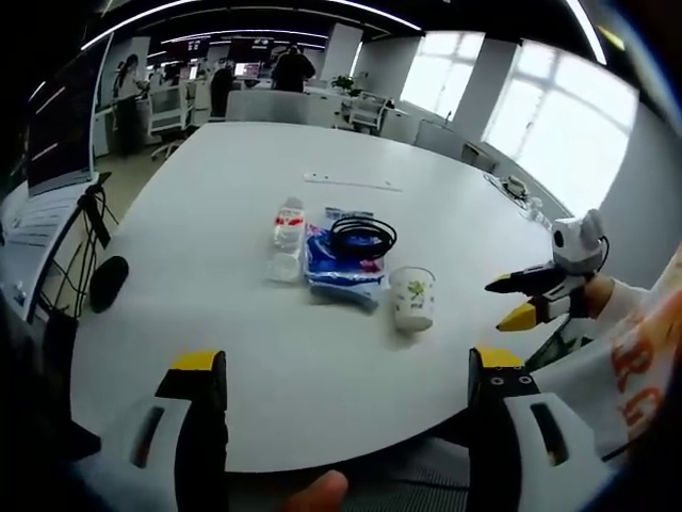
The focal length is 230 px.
How wide is the white paper cup, so I know how far to open the claw, in cm? Round it.
Answer:
6
Which object lies further away from the lens, the thin white strip or the big white table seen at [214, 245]?
Answer:
thin white strip
Which is further into the scene, the white paper cup or the blue packet?
Answer:
blue packet
